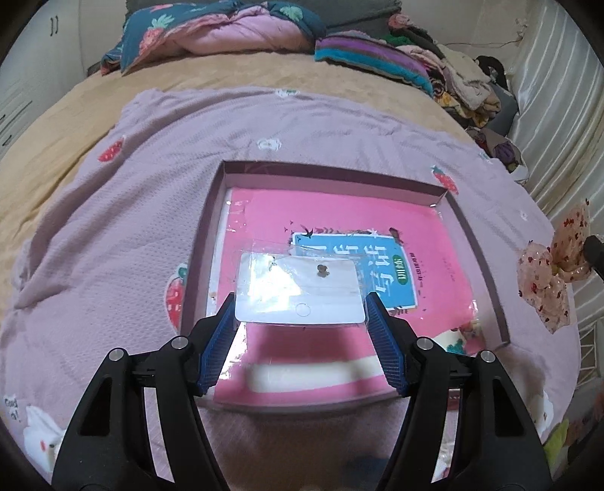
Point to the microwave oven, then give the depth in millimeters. I can't spot any microwave oven.
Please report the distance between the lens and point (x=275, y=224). Approximately 237 mm.
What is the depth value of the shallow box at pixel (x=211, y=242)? About 204 mm.
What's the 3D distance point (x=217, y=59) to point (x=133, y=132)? ~711 mm
